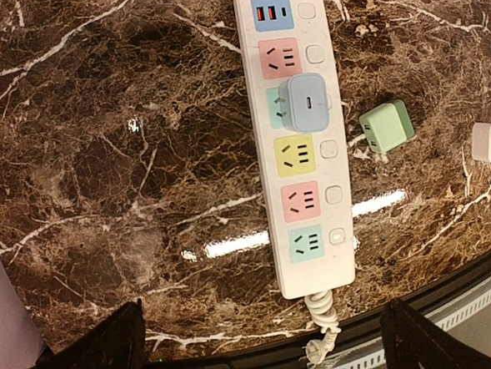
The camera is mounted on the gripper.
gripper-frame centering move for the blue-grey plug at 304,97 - 2.8 cm right / 5.4 cm up.
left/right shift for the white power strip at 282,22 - 1.6 cm right.
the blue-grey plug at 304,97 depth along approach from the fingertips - 13.6 cm.
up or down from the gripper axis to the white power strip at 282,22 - Up.
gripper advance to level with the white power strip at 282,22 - 19.2 cm.
